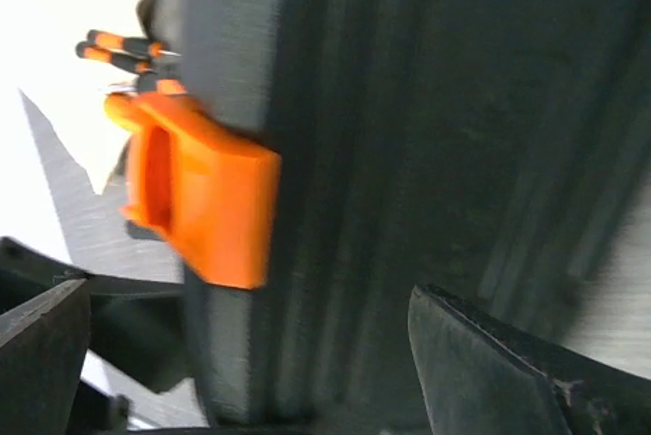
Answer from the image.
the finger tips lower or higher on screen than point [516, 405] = higher
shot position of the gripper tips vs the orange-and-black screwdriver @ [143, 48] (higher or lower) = lower
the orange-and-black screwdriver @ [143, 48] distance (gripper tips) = 330 mm
